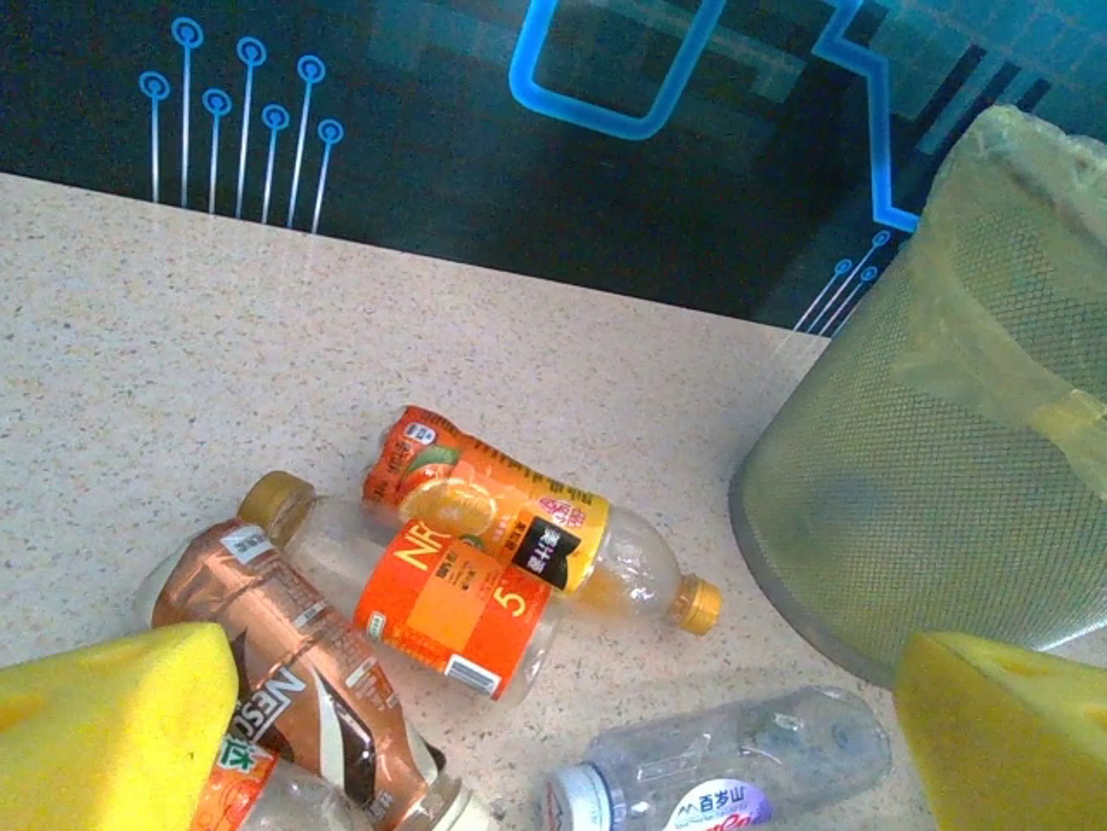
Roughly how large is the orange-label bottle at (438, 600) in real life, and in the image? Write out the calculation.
Actual size ≈ 7.5 cm
Edge pixels: (376, 568), (527, 645)
Size in pixels = sqrt((527 - 376)^2 + (645 - 568)^2) = 169 px
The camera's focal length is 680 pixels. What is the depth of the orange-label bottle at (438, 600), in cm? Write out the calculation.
Distance from the camera = focal length * actual size / size in pixels = 680 * 7.5 / 169 = 30.2 cm
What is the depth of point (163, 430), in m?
0.365
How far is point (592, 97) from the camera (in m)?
0.500
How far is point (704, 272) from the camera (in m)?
0.647
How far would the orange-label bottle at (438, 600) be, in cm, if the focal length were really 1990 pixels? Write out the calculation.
Distance from the camera = focal length * actual size / size in pixels = 1990 * 7.5 / 169 = 88.3 cm
